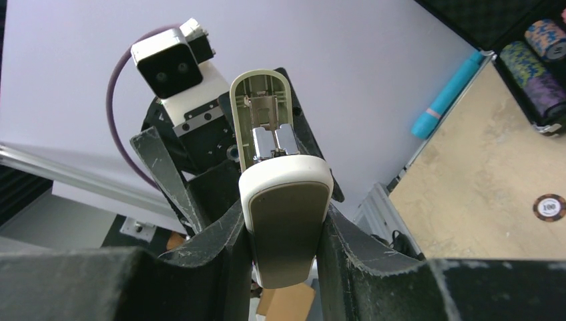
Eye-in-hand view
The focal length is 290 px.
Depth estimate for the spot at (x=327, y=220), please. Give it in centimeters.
Roughly 10.6 cm.
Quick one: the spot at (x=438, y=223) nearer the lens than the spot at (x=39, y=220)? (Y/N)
Y.
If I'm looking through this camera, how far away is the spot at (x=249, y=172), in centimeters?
Roughly 9.3 cm.
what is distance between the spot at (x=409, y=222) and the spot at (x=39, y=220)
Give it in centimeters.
Roughly 352.7 cm.
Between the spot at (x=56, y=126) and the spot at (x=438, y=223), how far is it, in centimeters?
Roughly 86.4 cm.
